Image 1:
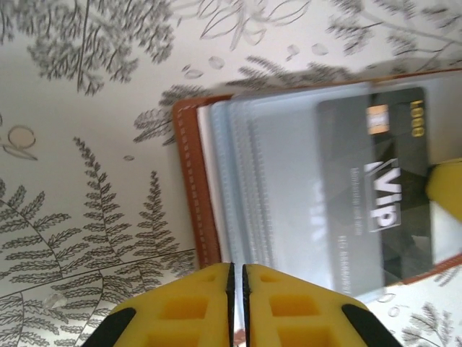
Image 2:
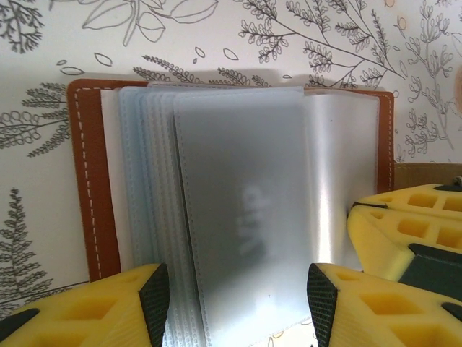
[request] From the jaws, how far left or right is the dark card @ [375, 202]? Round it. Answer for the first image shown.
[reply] Right by 6cm
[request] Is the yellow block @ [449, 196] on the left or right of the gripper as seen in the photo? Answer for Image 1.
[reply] Right
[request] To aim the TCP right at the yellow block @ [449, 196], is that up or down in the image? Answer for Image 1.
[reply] Up
